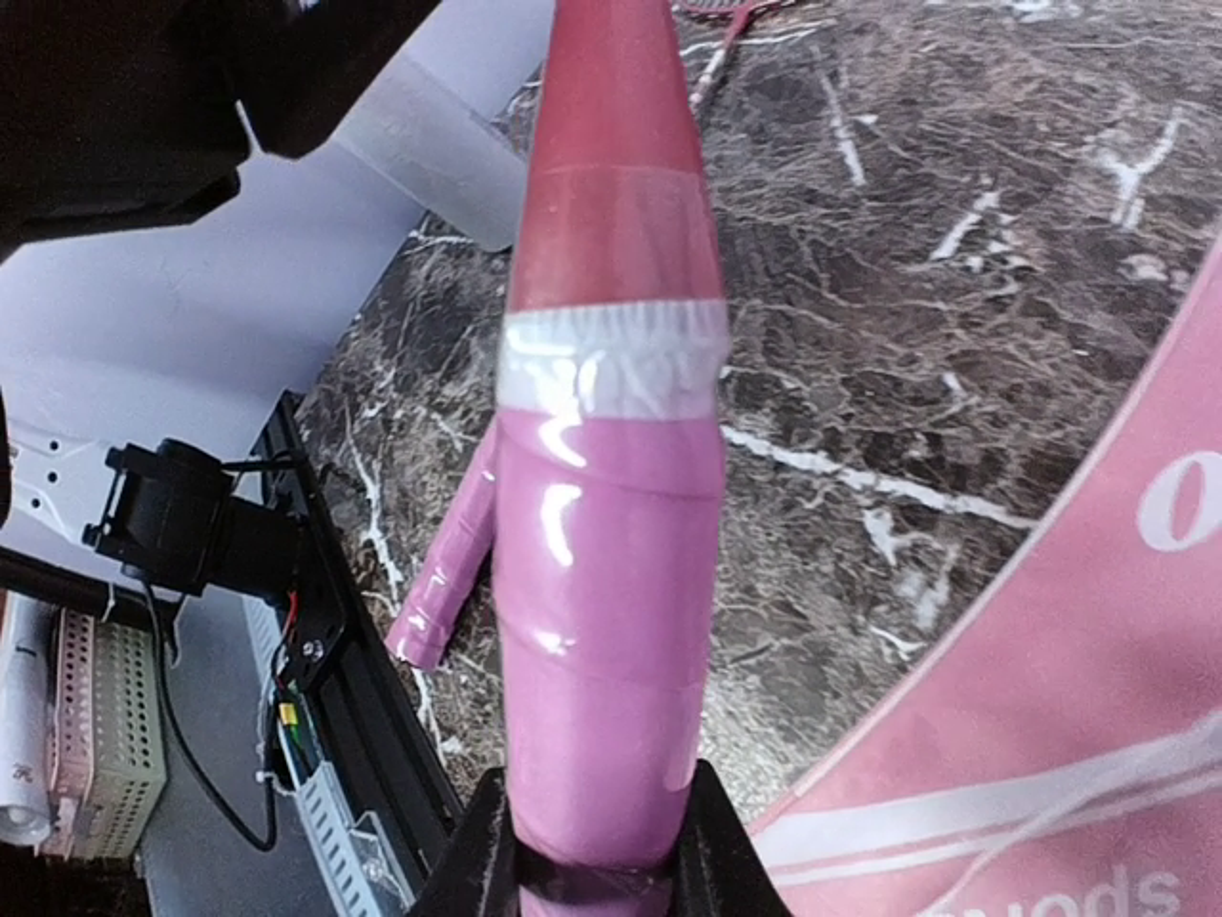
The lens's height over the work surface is 202 mm.
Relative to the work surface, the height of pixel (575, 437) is 164 mm.
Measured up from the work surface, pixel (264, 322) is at 55 mm.
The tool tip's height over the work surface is 118 mm.
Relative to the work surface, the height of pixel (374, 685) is 0 mm.
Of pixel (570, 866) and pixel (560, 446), pixel (570, 866) is lower.
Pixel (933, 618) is 0 mm above the work surface.
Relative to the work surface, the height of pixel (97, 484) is 161 mm.
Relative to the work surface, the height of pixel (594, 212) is 171 mm.
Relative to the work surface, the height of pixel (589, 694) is 152 mm.
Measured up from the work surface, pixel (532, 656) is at 155 mm.
